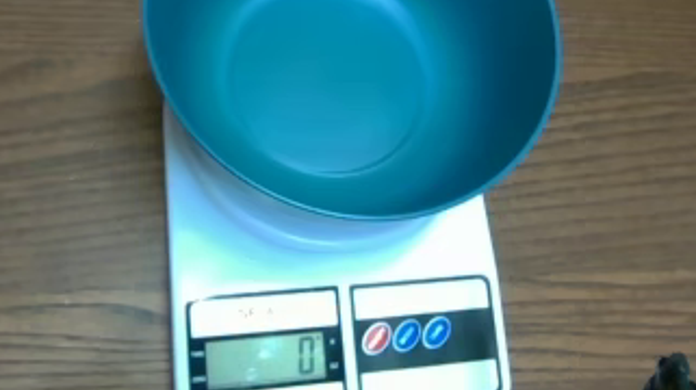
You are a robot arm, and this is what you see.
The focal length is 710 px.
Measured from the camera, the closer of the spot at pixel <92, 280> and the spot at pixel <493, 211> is the spot at pixel <92, 280>.
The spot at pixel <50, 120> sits 33.4 cm from the camera.
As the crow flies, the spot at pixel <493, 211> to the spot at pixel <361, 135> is 9.2 cm.
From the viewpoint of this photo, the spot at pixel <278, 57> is 32.4 cm away.
